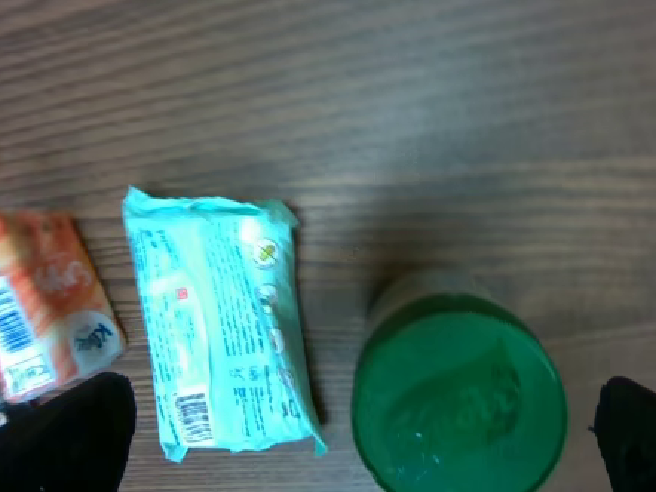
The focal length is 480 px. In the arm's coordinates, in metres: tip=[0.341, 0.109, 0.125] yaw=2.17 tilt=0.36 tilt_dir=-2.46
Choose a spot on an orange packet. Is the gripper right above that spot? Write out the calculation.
Orange packet: at (14, 260)
Where the gripper would land: (375, 313)
Error right in the picture ≈ -0.145 m
Error up in the picture ≈ 0.013 m
Picture right, in the arm's axes = (cos(yaw), sin(yaw)) = (cos(2.17), sin(2.17)) = (-0.564, 0.826)
Picture up, in the arm's axes = (-sin(yaw), cos(yaw)) = (-0.826, -0.564)
Move = error right * picture right + error up * picture up = -0.145 * (-0.564, 0.826) + 0.013 * (-0.826, -0.564) = (0.071, -0.127) m
Goal = tip + move = (0.341, 0.109) + (0.071, -0.127) = (0.412, -0.018) m
Length of the move = sqrt(0.071^2 + (-0.127)^2) = 0.145 m
Lined up (within 0.02 m)? 0.145 >= 0.02, so no
